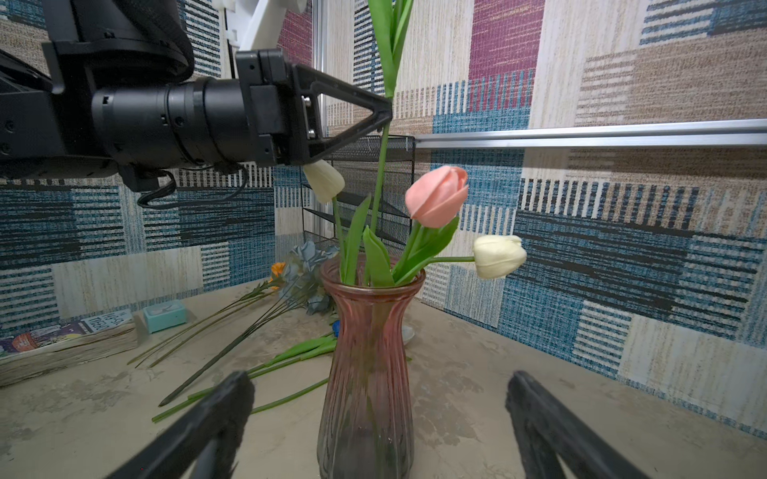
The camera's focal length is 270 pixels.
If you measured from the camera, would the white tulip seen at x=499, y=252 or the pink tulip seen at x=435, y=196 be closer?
The pink tulip
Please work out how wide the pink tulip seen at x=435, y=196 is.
4.2cm
